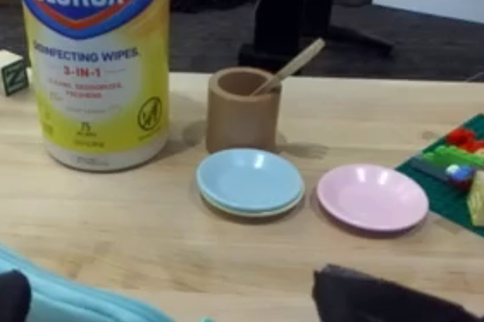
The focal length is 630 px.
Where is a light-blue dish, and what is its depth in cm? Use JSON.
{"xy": [250, 178], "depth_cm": 48.0}
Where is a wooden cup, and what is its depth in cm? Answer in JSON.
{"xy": [242, 116], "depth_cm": 48.9}
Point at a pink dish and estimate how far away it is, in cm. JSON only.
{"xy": [369, 195], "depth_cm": 47.2}
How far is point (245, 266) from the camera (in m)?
0.420
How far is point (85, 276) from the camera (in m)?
0.413
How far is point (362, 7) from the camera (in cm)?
312.1
